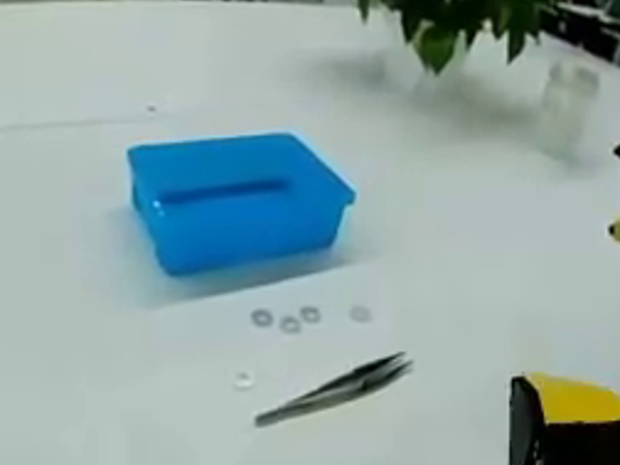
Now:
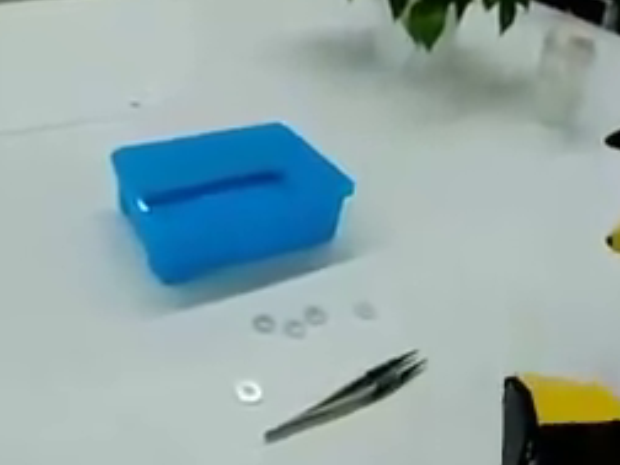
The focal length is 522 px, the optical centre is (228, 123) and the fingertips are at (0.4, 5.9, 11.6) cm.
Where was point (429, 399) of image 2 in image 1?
[416, 399]
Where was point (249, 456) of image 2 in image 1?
[240, 441]
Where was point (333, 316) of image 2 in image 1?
[328, 315]
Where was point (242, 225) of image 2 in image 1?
[248, 224]
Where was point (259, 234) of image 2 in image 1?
[264, 237]
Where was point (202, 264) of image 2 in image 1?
[209, 261]
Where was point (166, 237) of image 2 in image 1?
[175, 234]
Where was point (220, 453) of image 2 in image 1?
[213, 441]
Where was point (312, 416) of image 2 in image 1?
[300, 405]
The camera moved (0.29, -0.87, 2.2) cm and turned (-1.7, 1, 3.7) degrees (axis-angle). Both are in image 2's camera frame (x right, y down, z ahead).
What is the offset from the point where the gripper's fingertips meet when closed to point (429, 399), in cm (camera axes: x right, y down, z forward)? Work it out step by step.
In image 1: (416, 399)
Lens distortion: too large to triangulate
Depth ≈ 27.7 cm
Right of the camera ≈ 12.6 cm
Down from the camera ≈ 17.3 cm
From the fingertips = (right, down, depth) - fingertips = (12.6, 17.3, 27.7) - (0.4, 5.9, 11.6) = (12.2, 11.4, 16.1) cm
Between the fingers? no
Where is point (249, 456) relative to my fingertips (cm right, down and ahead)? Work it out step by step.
In image 1: (240, 441)
Lens distortion: too large to triangulate
Depth ≈ 24.4 cm
Right of the camera ≈ 1.1 cm
Down from the camera ≈ 18.3 cm
From the fingertips = (right, down, depth) - fingertips = (1.1, 18.3, 24.4) - (0.4, 5.9, 11.6) = (0.7, 12.4, 12.8) cm
Between the fingers? no
